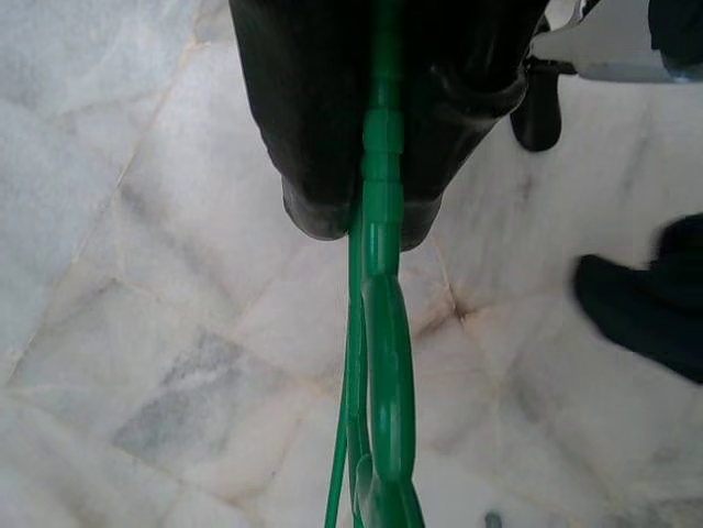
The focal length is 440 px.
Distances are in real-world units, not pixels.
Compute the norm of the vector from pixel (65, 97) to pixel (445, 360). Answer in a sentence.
Taking depth into account, pixel (65, 97) and pixel (445, 360) are 667mm apart.
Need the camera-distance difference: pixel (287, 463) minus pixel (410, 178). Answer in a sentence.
Subtracting the depth of pixel (410, 178) from that of pixel (287, 463) gives 625mm.
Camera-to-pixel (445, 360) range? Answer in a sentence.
Pixel (445, 360) has a depth from the camera of 672mm.
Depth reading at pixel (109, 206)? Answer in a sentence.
Pixel (109, 206) sits 620mm from the camera.
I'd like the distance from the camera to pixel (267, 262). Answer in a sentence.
The image puts pixel (267, 262) at a depth of 645mm.
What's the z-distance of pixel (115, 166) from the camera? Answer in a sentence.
Pixel (115, 166) appears at a camera distance of 614mm.
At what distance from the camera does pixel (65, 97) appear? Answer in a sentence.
By my estimate, pixel (65, 97) is 600mm from the camera.
